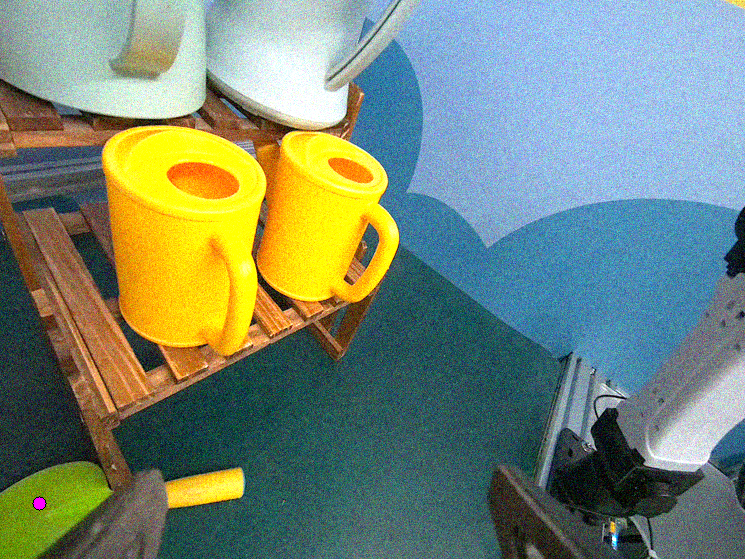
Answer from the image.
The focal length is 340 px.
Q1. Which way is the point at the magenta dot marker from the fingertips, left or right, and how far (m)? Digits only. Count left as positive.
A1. +0.230

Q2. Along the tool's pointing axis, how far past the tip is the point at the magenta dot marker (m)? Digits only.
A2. 0.098

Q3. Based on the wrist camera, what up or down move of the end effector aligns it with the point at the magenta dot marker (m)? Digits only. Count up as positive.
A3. -0.187

